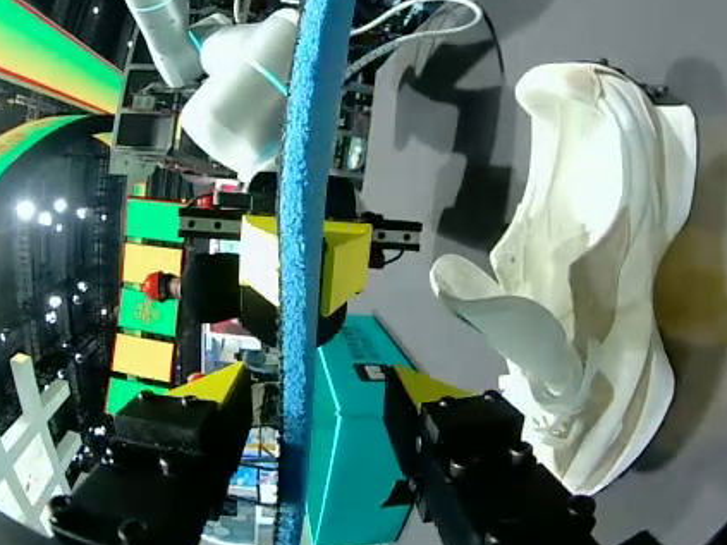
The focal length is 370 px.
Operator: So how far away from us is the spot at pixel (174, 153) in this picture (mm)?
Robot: The camera is 2048 millimeters from the spot at pixel (174, 153).
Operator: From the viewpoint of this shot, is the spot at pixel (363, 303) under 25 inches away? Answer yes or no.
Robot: no
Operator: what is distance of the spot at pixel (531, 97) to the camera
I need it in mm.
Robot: 169 millimeters, roughly.
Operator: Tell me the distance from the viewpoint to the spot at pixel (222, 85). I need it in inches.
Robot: 11.8 inches.
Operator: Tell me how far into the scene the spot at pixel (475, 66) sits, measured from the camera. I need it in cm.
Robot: Approximately 41.5 centimeters.
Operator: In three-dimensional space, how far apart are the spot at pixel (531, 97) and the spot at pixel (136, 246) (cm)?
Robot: I'd say 759.3 centimeters.
